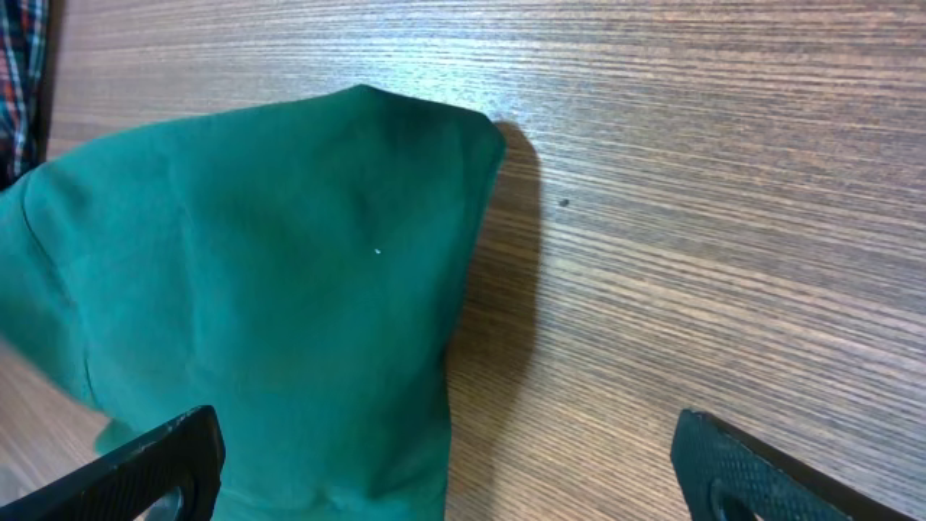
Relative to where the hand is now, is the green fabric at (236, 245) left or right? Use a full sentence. Relative to my fingers, the green fabric is on my left.
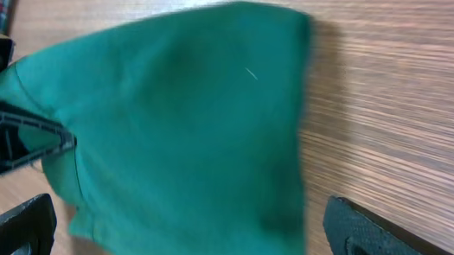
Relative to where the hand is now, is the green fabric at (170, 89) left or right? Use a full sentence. Relative to my fingers, the green fabric is on my left.
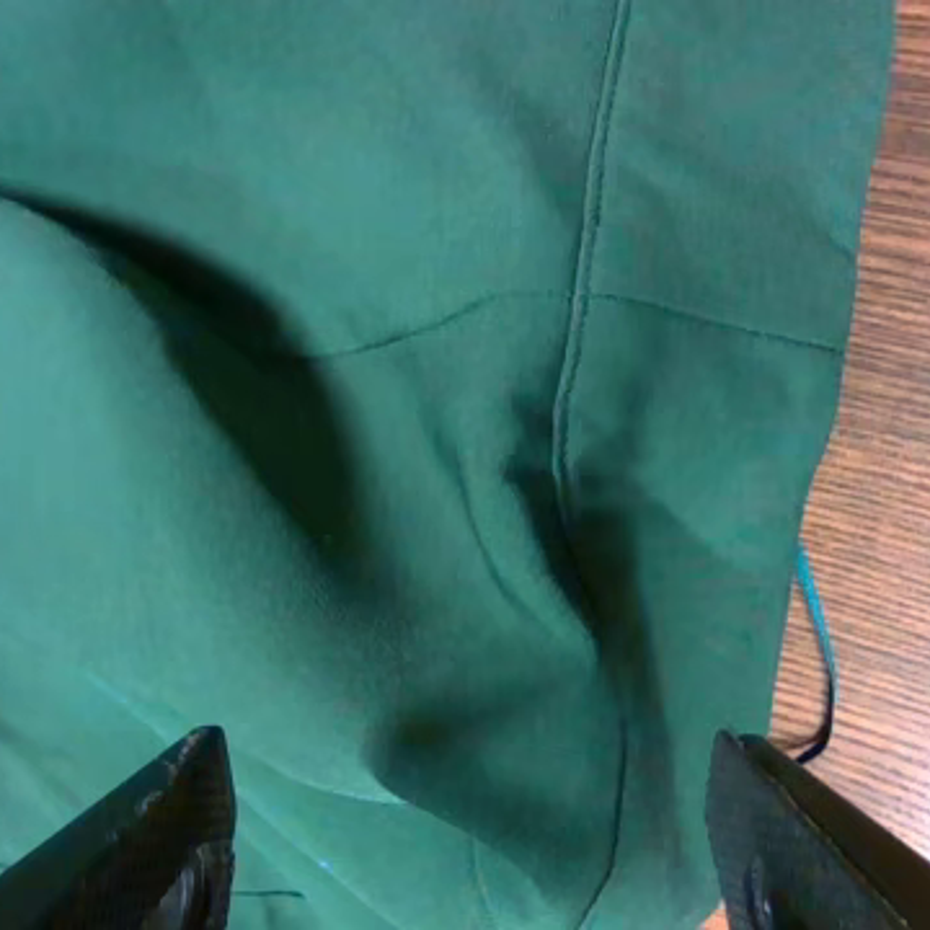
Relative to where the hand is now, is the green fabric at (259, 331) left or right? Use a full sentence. Relative to my fingers, the green fabric is on my left.
